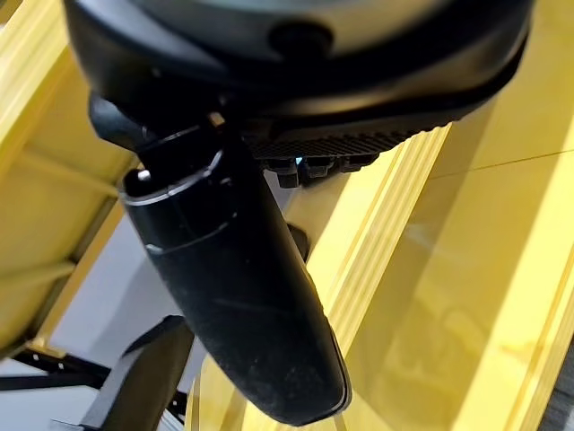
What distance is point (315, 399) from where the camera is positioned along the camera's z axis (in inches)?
3.26

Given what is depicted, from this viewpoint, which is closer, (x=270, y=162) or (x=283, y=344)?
(x=283, y=344)

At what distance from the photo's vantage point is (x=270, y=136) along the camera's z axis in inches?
2.64

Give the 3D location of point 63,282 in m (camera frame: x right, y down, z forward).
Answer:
(-0.426, 0.113, 0.514)

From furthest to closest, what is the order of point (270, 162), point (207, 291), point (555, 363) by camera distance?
1. point (555, 363)
2. point (270, 162)
3. point (207, 291)

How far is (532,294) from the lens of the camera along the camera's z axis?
0.435 m

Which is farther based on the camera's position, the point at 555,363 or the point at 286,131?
the point at 555,363

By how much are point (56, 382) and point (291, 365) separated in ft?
2.402

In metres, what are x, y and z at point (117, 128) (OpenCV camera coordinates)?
(-0.036, -0.020, 0.058)

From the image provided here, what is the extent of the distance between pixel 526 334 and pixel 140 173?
0.572 meters

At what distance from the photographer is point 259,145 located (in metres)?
0.071

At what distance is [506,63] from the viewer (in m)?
0.059

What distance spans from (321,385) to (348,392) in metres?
0.016

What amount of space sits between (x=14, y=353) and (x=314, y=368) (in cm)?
70.0

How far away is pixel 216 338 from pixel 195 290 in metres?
0.016

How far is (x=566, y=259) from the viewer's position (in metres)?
0.416

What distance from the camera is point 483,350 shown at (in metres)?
0.458

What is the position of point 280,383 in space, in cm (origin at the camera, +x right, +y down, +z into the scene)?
(-0.2, 4.7, 7.8)

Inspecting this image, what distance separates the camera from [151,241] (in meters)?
0.061

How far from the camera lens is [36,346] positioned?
52.9cm

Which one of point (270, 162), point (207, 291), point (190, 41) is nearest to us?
point (190, 41)

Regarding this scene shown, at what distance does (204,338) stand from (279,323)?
0.067ft
